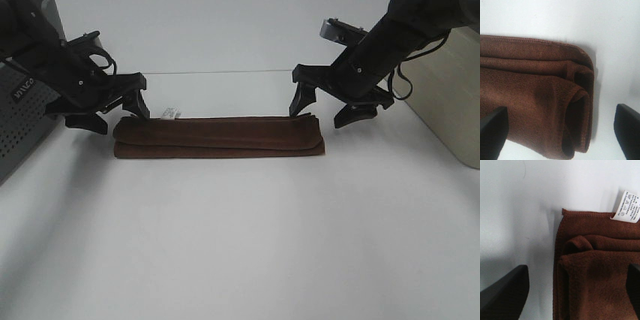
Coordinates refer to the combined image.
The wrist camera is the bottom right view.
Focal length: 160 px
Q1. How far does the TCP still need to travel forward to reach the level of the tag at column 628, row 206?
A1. Approximately 2.1 inches.

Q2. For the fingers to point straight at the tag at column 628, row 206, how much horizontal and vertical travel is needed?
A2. 1.9 inches right, then 1.6 inches up.

